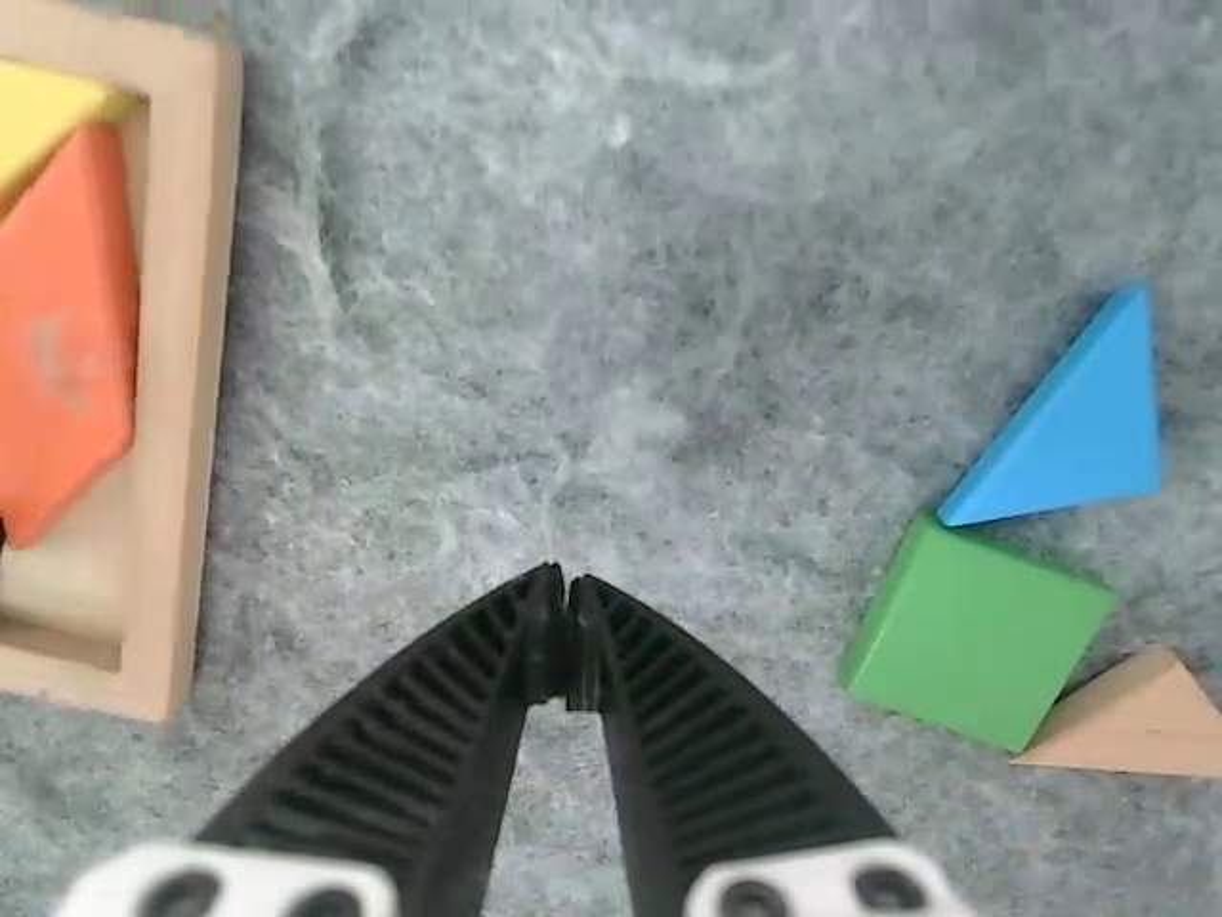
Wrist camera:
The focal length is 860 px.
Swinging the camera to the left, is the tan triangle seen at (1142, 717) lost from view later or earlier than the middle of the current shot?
Earlier.
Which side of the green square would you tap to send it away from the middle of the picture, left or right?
Left.
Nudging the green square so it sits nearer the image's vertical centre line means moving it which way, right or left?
Left.
